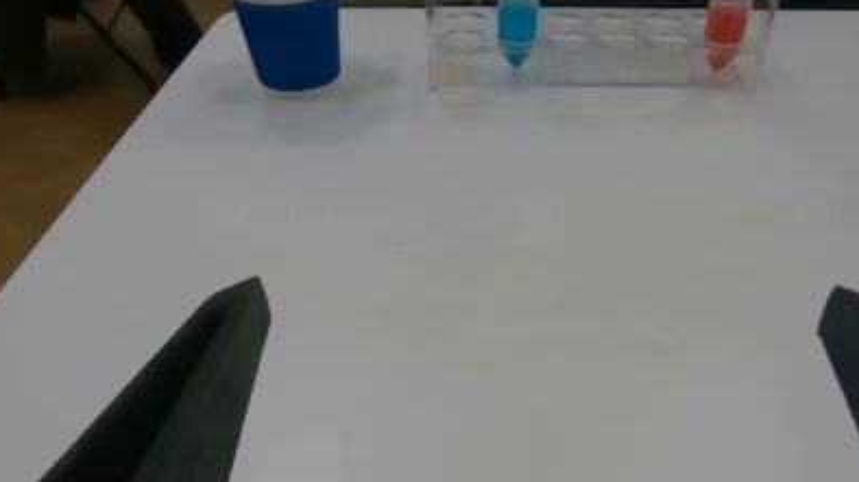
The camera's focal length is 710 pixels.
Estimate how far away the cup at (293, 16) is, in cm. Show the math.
Actual size ≈ 6.2 cm
Endpoints: (240, 18), (336, 15)
Size in pixels = sqrt((336 - 240)^2 + (18 - 15)^2) = 96 px
Depth = focal length * actual size / size in pixels = 710 * 6.2 / 96 = 45.9 cm
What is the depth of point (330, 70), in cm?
49.9
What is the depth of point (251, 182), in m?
0.416
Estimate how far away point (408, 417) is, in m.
0.286
